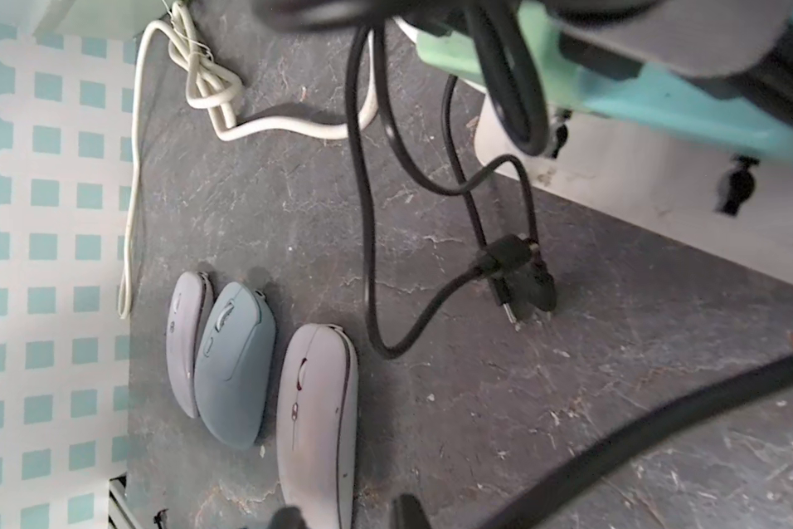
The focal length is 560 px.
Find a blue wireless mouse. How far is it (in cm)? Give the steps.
Location: (238, 333)
Edge pixels: (221, 441), (244, 287)
Apparent span = sqrt((244 - 221)**2 + (441 - 287)**2) = 156 px
Physical span ~ 9.8 cm
Distance = focal length * physical span / apparent span = 560 * 9.8 / 156 = 35.2 cm
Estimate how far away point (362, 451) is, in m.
0.291
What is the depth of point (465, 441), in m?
0.234
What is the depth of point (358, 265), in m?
0.298
